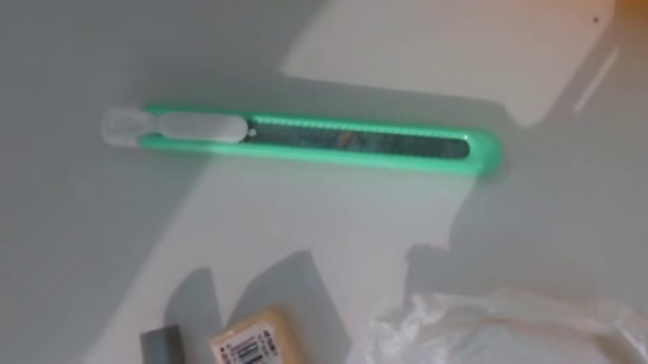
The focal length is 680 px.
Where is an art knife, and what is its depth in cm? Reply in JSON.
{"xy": [305, 140], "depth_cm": 22.0}
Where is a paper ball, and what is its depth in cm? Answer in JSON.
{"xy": [507, 330], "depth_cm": 20.2}
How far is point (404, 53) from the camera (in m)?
0.231
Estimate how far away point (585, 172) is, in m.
0.216
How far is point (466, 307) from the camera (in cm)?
20.8
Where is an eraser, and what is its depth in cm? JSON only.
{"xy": [254, 344], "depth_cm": 20.4}
